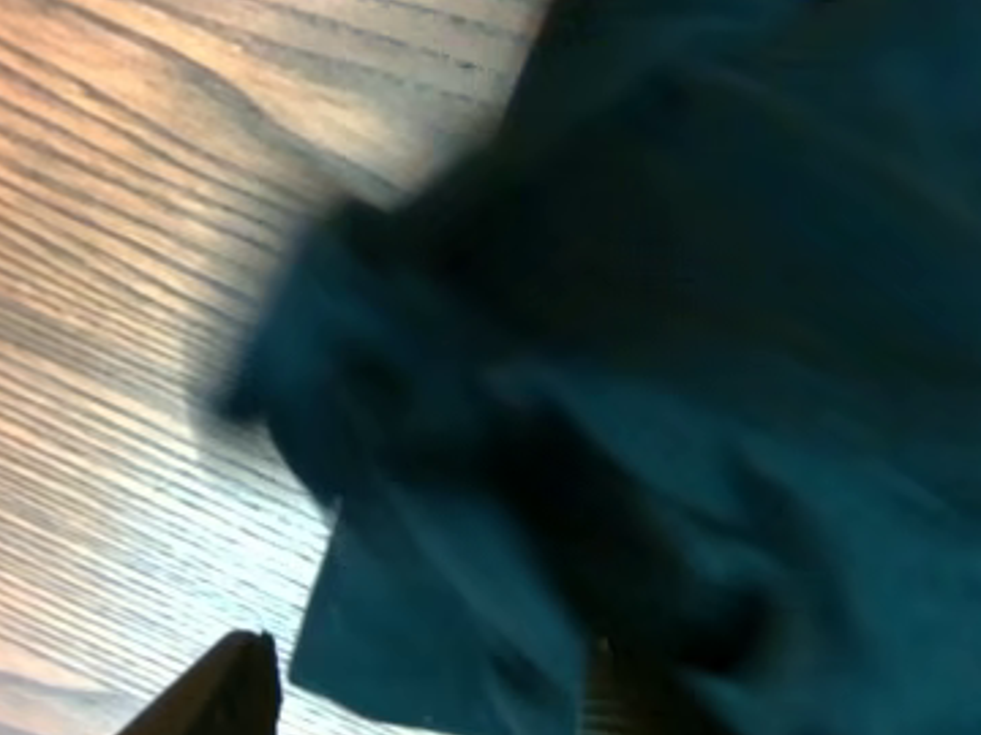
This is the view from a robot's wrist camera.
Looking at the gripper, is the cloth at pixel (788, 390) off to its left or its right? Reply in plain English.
In the photo, the cloth at pixel (788, 390) is found to the right of the gripper.
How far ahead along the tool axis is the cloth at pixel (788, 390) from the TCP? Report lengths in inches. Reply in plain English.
Moving straight along its axis, the tool tip reaches the level of the cloth at pixel (788, 390) after 3.2 in.
